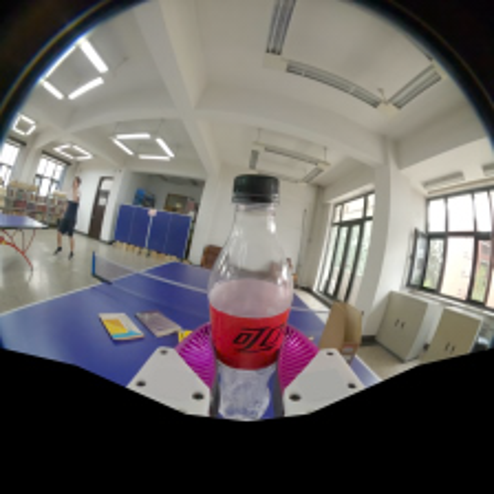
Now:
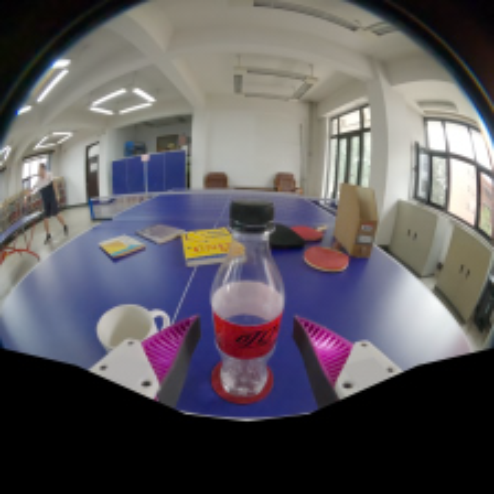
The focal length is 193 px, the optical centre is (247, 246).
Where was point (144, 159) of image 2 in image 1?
[151, 214]
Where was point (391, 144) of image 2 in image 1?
[391, 235]
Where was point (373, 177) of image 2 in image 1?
[368, 269]
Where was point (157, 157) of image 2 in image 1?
[164, 215]
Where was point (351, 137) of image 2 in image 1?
[352, 226]
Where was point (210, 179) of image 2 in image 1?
[210, 252]
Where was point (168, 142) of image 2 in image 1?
[177, 201]
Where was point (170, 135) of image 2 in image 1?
[181, 195]
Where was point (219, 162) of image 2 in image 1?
[222, 235]
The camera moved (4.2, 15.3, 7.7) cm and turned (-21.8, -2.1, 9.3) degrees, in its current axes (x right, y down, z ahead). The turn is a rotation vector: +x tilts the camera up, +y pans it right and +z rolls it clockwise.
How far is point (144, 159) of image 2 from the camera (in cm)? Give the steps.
Same point in image 1: (151, 214)
Lens distortion: too large to triangulate
Depth ≈ 531.8 cm
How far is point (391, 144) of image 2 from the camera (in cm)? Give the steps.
Same point in image 1: (391, 235)
Lens distortion: too large to triangulate
Depth ≈ 197.8 cm
